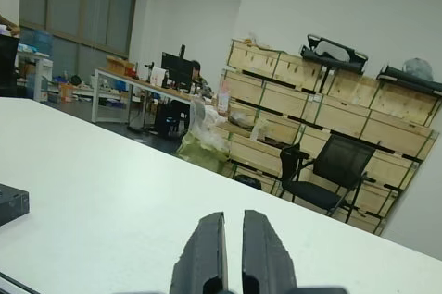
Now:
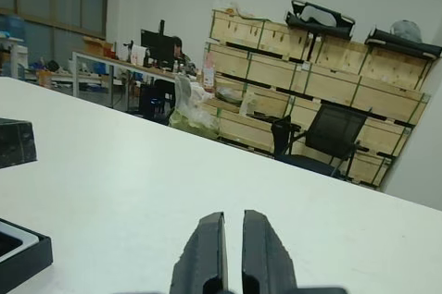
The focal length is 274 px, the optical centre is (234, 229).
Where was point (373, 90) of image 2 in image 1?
[382, 124]
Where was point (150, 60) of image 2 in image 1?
[169, 81]
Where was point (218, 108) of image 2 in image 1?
[230, 132]
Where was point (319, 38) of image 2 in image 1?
[332, 71]
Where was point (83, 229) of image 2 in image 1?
[80, 278]
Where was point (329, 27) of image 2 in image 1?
[342, 62]
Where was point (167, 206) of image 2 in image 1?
[164, 252]
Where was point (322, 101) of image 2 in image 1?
[332, 131]
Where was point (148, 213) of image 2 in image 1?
[145, 259]
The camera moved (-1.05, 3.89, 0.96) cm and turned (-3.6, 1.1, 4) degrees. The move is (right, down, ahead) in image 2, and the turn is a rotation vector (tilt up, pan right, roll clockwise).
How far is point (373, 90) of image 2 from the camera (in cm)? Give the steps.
Same point in image 1: (382, 124)
Lens distortion: small
With the camera's turn undone = (382, 124) rotated by (3.6, -1.1, -4) degrees = (371, 95)
Shift in y = 95 - 90 = 5 px, too small to triangulate
Depth by eye ≈ 233.8 cm
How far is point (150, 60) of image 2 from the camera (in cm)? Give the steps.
Same point in image 1: (169, 81)
Lens distortion: small
With the camera's turn undone = (169, 81) rotated by (3.6, -1.1, -4) degrees = (150, 62)
Shift in y = 62 - 60 = 2 px, too small to triangulate
Depth by eye ≈ 357.1 cm
